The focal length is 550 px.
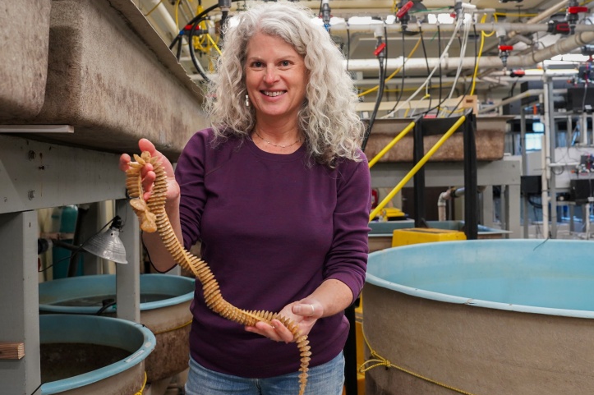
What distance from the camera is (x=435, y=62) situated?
517 centimetres

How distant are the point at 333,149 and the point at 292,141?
93 mm

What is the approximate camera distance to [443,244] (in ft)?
7.67

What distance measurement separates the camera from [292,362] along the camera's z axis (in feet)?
3.34

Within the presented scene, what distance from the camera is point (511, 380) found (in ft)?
4.45

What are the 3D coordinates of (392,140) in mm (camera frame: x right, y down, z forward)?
(569, -338, 3296)

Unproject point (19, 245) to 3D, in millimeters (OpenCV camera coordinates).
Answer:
(-545, 95, 1082)

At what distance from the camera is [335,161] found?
1079 millimetres

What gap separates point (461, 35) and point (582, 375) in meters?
3.74

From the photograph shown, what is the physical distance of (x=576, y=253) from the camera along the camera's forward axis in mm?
2343

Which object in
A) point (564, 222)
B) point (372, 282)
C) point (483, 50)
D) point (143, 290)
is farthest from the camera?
point (564, 222)

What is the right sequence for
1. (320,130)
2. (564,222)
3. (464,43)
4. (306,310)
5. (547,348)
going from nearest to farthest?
1. (306,310)
2. (320,130)
3. (547,348)
4. (464,43)
5. (564,222)

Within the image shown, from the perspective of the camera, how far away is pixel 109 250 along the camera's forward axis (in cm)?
180

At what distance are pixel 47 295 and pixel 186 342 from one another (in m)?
0.66

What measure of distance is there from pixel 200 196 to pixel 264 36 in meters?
0.32

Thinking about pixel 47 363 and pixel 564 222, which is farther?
pixel 564 222

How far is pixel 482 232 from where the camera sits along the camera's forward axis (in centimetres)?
373

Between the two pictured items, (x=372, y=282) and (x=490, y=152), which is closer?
(x=372, y=282)

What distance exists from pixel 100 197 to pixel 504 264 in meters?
1.73

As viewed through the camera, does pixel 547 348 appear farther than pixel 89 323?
No

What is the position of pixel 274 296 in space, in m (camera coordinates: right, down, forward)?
(-0.04, 0.18, 1.00)

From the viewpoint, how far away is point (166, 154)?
6.85 ft

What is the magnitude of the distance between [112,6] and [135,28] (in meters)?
0.15
